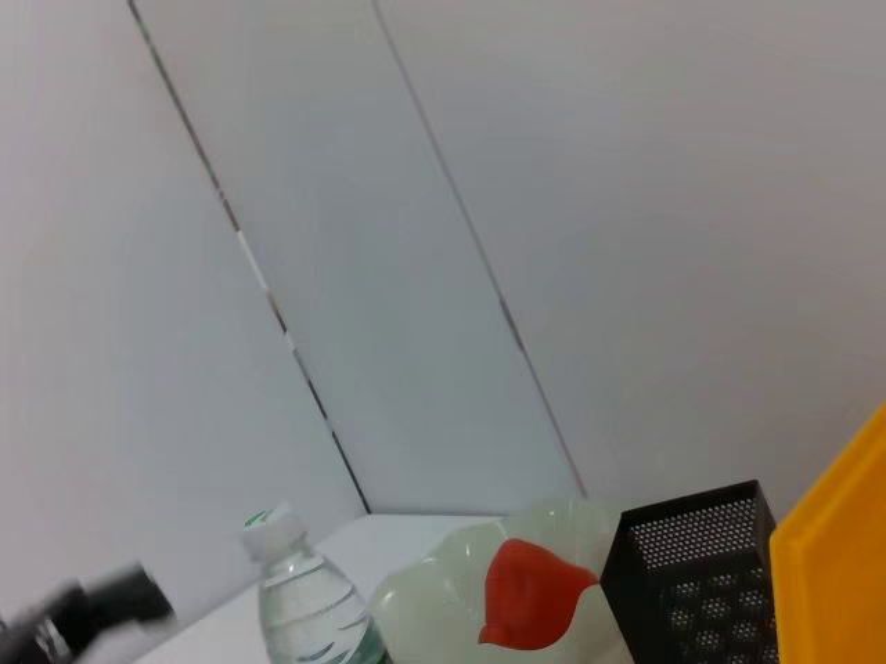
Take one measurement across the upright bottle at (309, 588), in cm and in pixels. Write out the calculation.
Real size ≈ 5.0 cm
Opposite edges: (257, 601), (349, 580)
Size in pixels = √((349 - 257)² + (601 - 580)²) = 94 px
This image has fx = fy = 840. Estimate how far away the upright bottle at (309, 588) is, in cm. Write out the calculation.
Depth = focal length · real size / size in pixels = 840 · 5.0 / 94 = 44.7 cm
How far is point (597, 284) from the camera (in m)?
0.616
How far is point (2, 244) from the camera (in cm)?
85.7
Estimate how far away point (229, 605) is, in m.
0.923
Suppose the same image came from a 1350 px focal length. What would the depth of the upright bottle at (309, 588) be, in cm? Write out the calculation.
Depth = focal length · real size / size in pixels = 1350 · 5.0 / 94 = 71.8 cm
